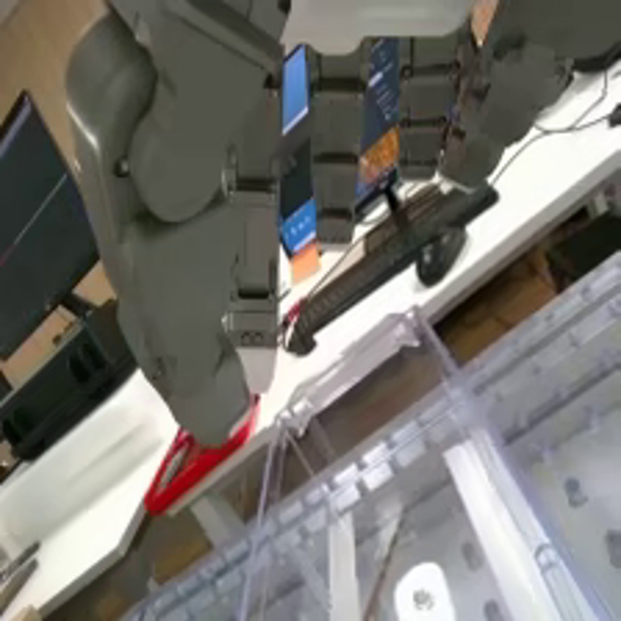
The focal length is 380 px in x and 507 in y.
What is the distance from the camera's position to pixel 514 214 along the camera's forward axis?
1.854 ft

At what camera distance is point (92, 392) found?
925 mm

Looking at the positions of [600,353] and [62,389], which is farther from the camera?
[62,389]

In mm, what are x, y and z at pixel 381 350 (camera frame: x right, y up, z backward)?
(42, -20, -242)

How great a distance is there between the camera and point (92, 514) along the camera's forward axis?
89.0 centimetres

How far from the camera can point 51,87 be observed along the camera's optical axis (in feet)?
8.385

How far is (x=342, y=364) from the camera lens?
24.6 cm

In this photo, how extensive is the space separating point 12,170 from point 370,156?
2.958 feet

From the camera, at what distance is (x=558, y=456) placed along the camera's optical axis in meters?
0.180

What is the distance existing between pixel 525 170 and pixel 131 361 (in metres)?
0.937

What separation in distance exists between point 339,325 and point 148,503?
1.300ft

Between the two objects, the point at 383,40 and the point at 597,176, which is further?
the point at 383,40

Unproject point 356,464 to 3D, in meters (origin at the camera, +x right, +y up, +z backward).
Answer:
(0.027, -0.077, -0.249)

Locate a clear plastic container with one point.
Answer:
(478,408)

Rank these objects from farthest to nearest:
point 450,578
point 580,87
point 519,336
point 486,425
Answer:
point 580,87
point 519,336
point 450,578
point 486,425

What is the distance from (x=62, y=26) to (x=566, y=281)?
3068 millimetres

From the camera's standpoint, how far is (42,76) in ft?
8.344

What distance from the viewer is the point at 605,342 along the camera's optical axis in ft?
0.687
